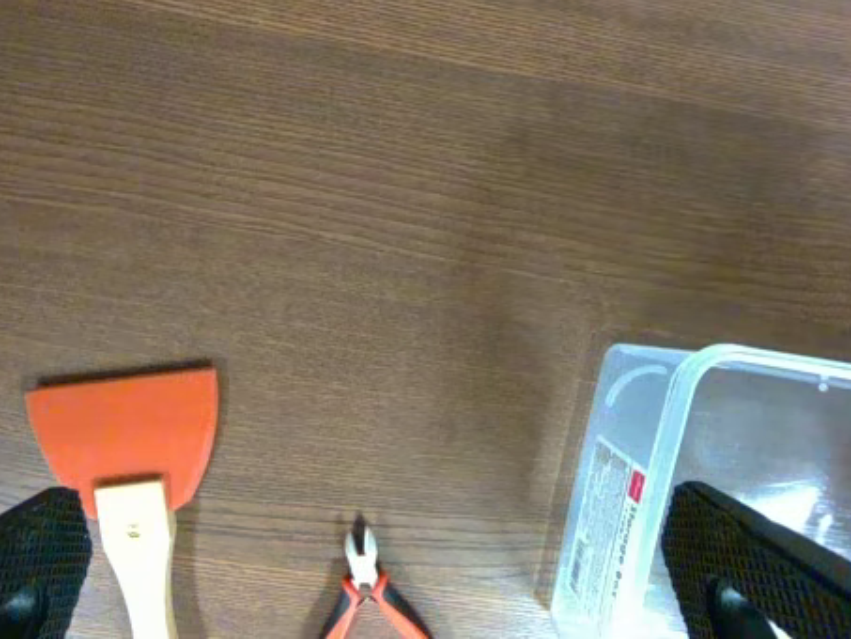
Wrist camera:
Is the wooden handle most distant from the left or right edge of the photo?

Right

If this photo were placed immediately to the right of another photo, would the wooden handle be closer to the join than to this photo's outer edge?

Yes

